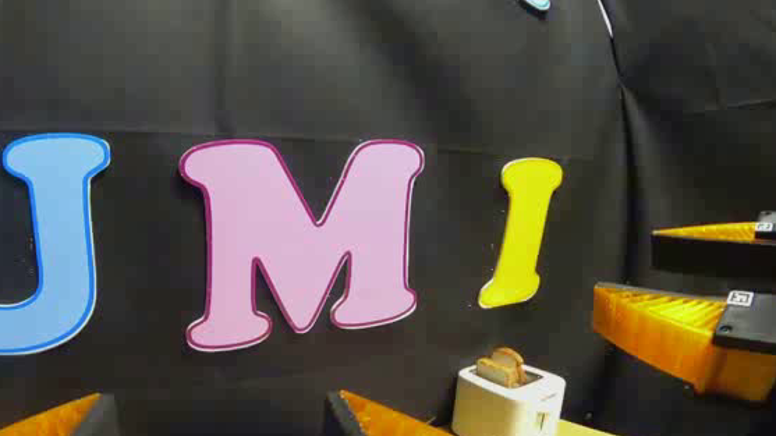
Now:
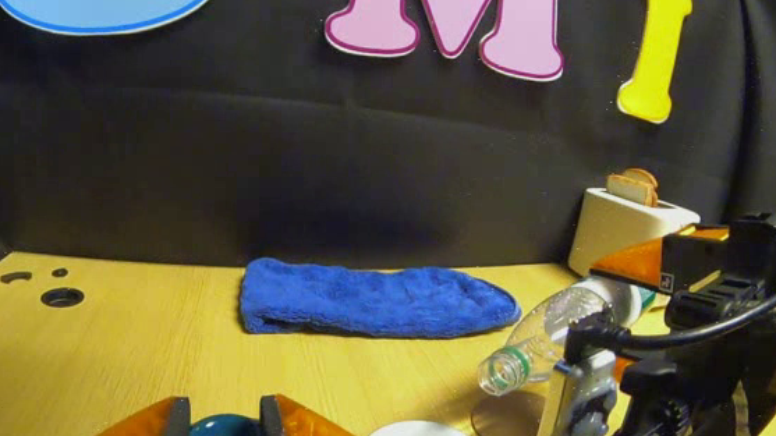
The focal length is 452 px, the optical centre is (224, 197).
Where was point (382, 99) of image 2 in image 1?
[248, 372]
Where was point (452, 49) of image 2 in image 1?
[303, 325]
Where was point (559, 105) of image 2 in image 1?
[419, 322]
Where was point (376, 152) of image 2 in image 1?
[246, 404]
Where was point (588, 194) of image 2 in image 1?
[460, 376]
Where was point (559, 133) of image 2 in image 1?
[421, 342]
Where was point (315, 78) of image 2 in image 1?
[187, 368]
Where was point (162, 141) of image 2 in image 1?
hidden
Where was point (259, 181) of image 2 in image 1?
[153, 434]
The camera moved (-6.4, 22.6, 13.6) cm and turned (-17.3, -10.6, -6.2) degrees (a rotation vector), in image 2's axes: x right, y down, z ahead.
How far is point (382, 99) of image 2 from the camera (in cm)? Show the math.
Match in image 1: (248, 372)
Lens distortion: too large to triangulate
Depth by eye ~ 50.4 cm
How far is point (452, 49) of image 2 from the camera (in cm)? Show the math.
Match in image 1: (303, 325)
Lens distortion: too large to triangulate
Depth by eye ~ 46.9 cm
